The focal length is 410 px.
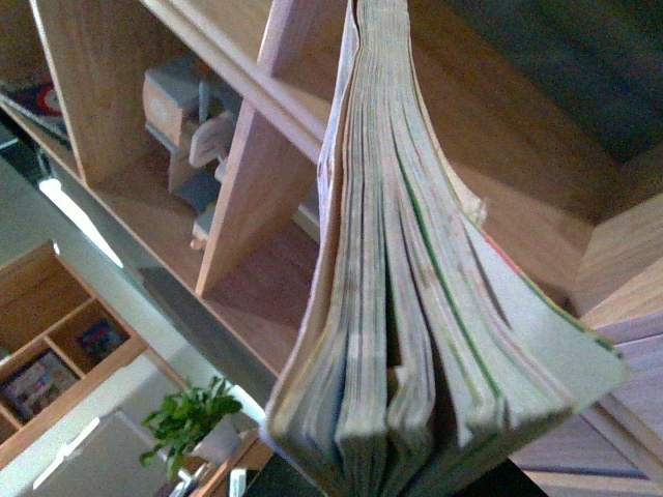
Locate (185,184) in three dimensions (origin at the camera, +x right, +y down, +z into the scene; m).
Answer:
(-0.319, -0.150, 0.904)

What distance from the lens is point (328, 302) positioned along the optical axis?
0.214ft

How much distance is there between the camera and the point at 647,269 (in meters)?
0.301

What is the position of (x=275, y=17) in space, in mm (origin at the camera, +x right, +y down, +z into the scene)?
(-42, -178, 308)

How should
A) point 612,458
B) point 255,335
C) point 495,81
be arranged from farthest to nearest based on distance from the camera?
point 255,335, point 495,81, point 612,458

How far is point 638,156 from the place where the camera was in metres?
0.479

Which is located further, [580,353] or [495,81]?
[495,81]

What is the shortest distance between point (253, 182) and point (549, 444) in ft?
1.487

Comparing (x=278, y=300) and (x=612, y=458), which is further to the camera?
(x=278, y=300)

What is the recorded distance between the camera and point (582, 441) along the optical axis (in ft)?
1.257

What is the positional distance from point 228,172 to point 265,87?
156 mm

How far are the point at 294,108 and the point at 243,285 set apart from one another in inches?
24.44

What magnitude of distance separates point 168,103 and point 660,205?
1.920 feet

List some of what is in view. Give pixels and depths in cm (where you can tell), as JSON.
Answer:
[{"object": "plant", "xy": [192, 419], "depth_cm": 145.8}, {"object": "close-up book", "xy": [414, 312]}]

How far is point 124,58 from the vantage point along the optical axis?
2.135 feet

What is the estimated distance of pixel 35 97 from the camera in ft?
2.751

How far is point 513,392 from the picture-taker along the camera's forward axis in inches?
2.31

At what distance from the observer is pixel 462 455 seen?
6.0 centimetres
